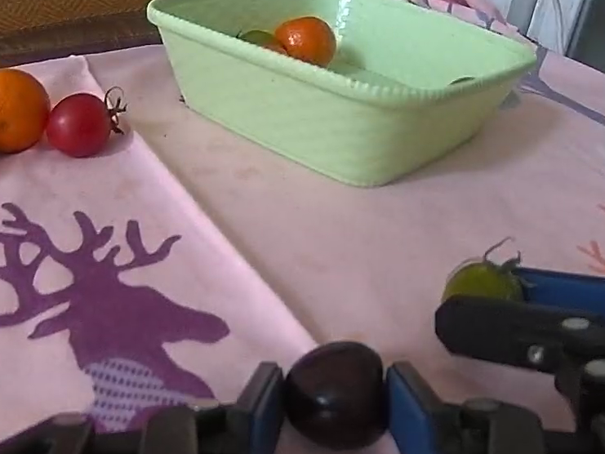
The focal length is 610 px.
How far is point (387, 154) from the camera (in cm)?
25.5
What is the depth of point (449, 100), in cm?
24.1
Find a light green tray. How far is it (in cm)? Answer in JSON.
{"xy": [384, 110], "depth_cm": 23.1}
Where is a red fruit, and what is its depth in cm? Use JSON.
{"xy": [81, 117], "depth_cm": 24.0}
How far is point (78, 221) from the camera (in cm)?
21.2
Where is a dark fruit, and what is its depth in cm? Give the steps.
Location: (335, 390)
Edges: (331, 343), (338, 449)
Size in the image = √((338 − 331)² + (449 − 343)²) = 106 px
Physical size ≈ 2.6 cm
Distance from the camera = focal length × physical size ÷ size in the image = 610 × 2.6 ÷ 106 = 15.0 cm
